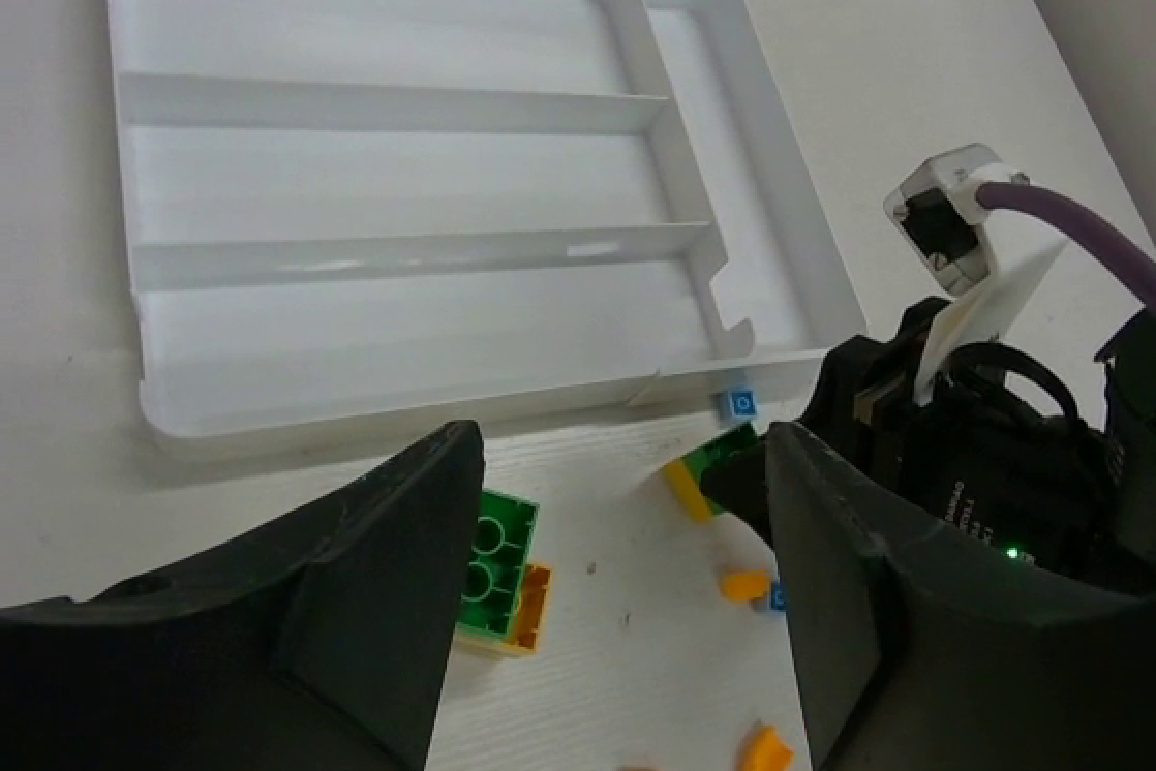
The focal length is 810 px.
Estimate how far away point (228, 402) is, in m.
0.321
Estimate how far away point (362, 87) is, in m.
0.369
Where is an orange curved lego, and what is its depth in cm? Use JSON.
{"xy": [766, 761], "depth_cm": 35.6}
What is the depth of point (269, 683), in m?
0.068
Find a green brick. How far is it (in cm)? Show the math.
Pixel: (507, 519)
Edge pixels: (482, 637), (511, 496)
Apparent span = √((511 − 482)² + (637 − 496)²) = 144 px
Actual span ≈ 4.8 cm
Distance from the camera = focal length × actual span / apparent span = 810 × 4.8 / 144 = 27.0 cm
